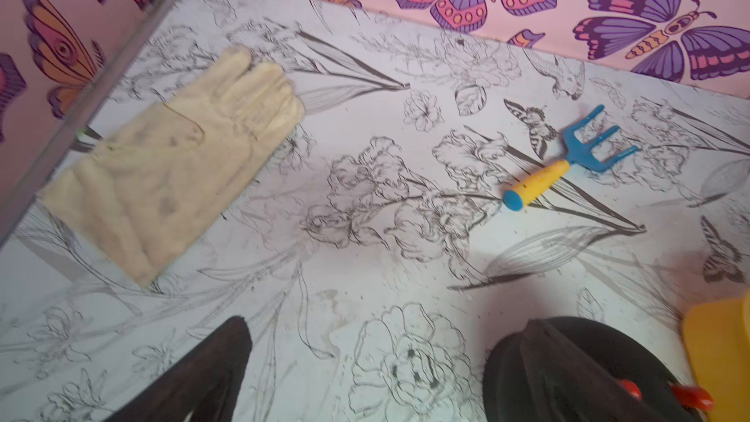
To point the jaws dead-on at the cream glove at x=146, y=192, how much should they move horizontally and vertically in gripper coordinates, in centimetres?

left 22.6 cm, down 4.5 cm

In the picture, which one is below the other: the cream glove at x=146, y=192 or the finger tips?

the finger tips

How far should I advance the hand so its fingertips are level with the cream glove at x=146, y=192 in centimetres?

16.7 cm

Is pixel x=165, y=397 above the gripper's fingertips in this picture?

no

